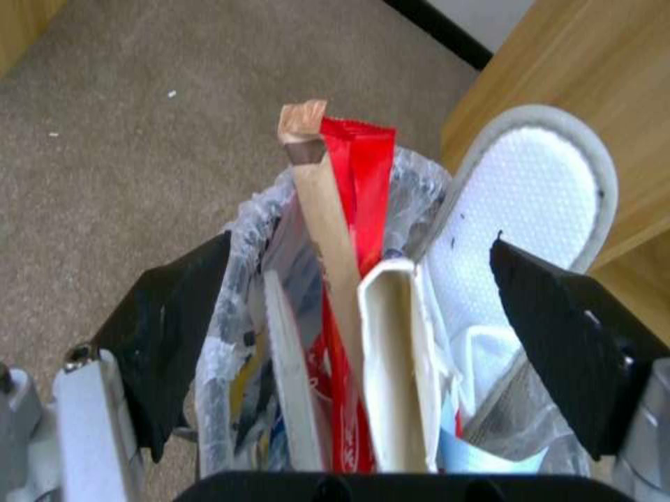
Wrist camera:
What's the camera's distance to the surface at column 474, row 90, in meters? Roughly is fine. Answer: ~0.67m
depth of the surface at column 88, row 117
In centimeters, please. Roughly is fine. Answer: ~44cm
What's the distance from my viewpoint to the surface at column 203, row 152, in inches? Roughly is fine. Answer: ~20in
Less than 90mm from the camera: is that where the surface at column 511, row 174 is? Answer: No
